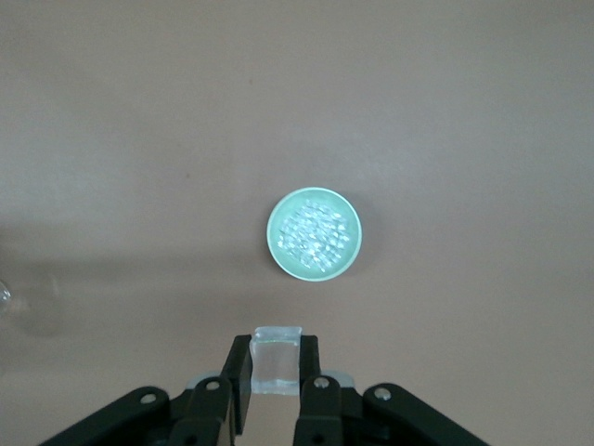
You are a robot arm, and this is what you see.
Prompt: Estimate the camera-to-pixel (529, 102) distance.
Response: 54.9 cm

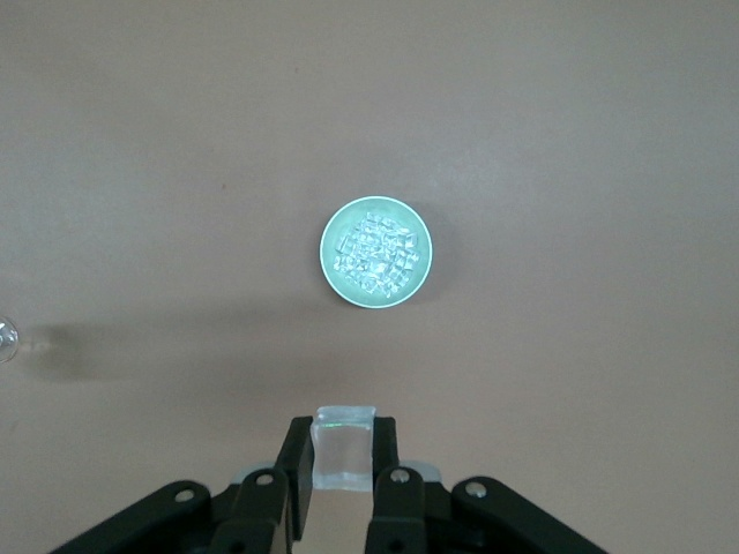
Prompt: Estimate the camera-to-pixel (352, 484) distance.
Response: 15.1 cm

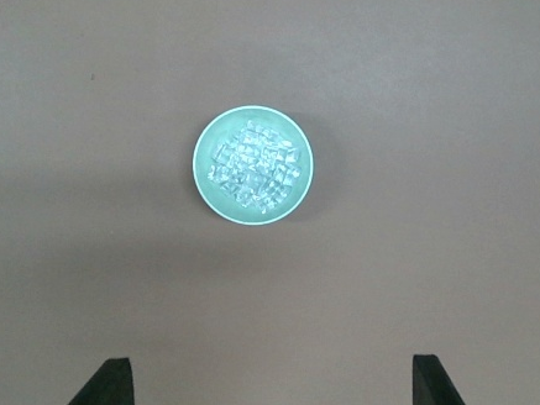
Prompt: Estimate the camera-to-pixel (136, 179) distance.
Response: 59.8 cm

